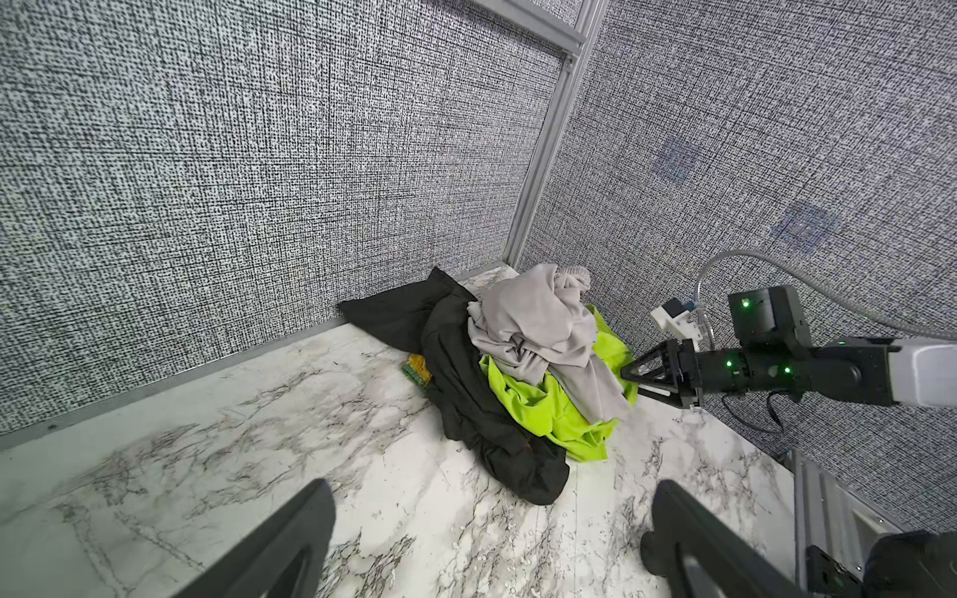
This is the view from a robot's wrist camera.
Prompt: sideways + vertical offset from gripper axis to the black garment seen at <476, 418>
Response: Left 1.4 cm / down 23.6 cm.

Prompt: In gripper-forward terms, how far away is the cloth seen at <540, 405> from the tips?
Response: 27.1 cm.

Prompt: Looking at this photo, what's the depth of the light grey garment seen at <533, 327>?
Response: 45.3 cm.

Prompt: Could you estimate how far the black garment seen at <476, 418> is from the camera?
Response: 44.3 cm.

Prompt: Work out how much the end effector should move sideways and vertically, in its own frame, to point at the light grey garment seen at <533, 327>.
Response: Right 6.4 cm / down 14.0 cm.

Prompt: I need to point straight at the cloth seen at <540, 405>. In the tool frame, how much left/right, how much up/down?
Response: Right 6.9 cm / down 21.6 cm.

